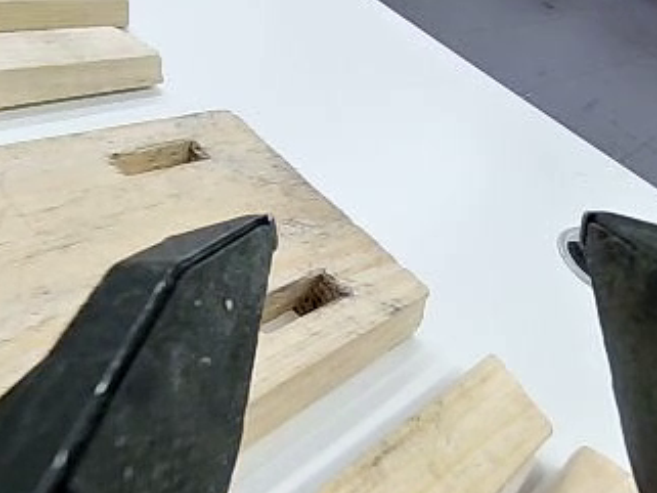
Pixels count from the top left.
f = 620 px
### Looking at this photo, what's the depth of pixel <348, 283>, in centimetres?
That's 23.5 cm.

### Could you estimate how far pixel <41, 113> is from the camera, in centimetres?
The depth is 30.7 cm.

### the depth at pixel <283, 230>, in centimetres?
It's 24.7 cm away.

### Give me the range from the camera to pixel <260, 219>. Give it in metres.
0.103 m or so.

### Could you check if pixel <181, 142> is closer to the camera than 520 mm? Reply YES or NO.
YES.

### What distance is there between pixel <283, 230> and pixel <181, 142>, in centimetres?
I get 6.4 cm.

